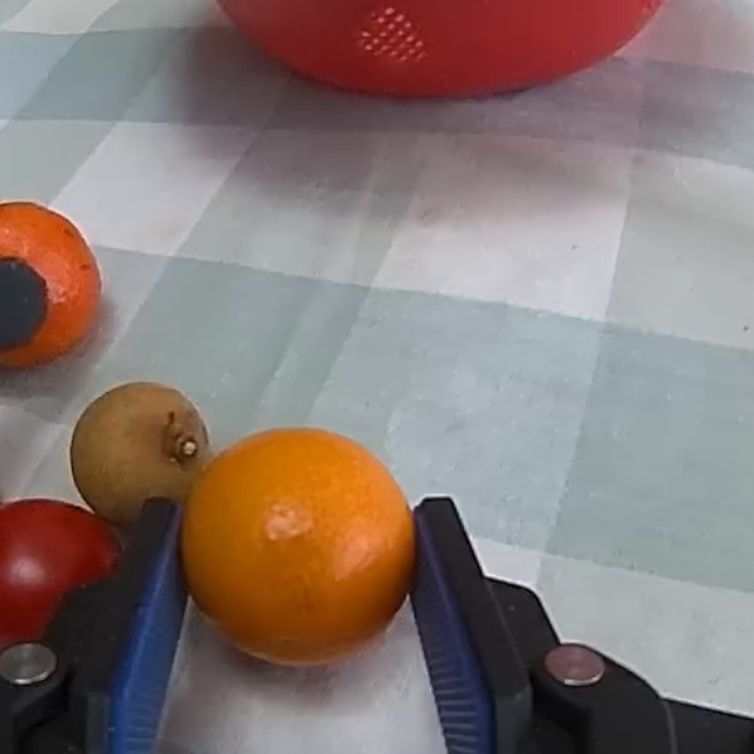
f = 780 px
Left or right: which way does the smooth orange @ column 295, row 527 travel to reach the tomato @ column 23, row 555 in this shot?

left

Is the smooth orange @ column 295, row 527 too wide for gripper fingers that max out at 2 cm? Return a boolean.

true

